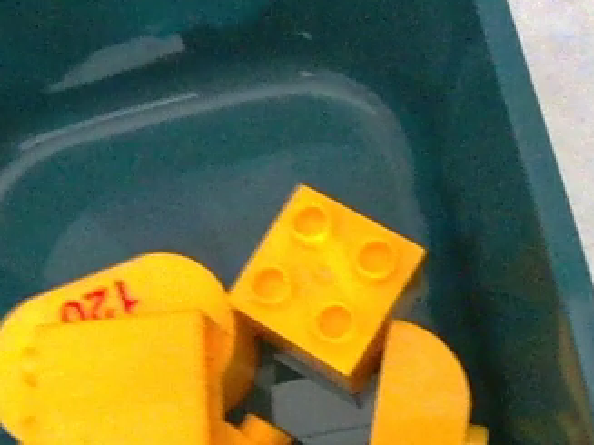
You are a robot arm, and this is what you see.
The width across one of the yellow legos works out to 32 millimeters.
